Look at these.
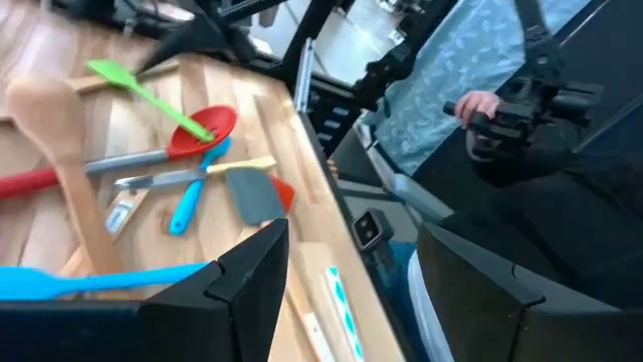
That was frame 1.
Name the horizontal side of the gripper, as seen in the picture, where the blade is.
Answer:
left
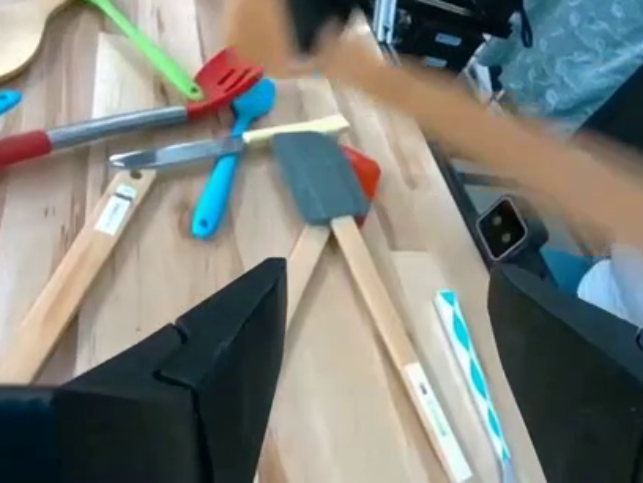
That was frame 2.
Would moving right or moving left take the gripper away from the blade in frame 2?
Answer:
right
